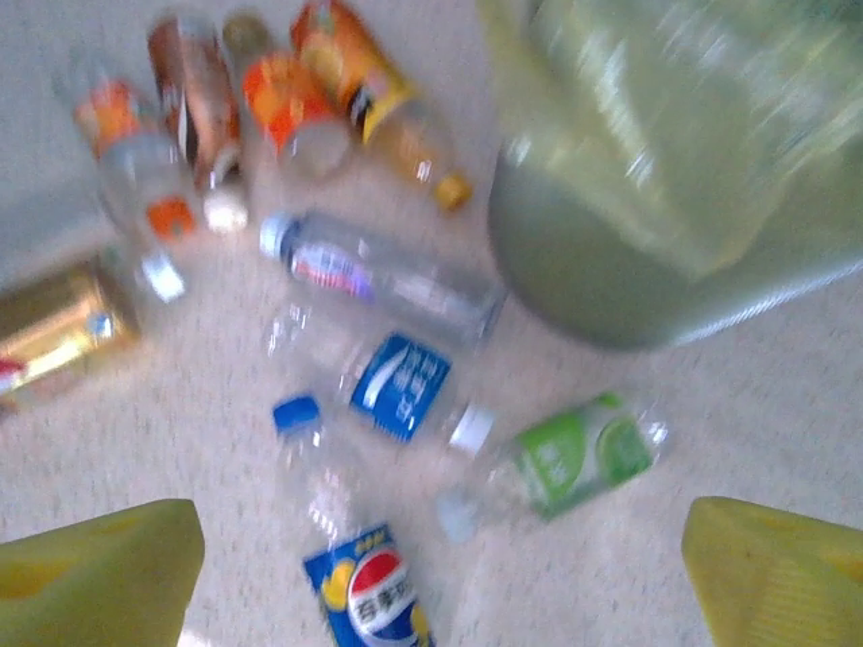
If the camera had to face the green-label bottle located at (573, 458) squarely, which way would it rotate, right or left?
right
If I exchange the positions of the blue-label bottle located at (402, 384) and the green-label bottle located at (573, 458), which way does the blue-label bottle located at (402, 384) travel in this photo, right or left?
right
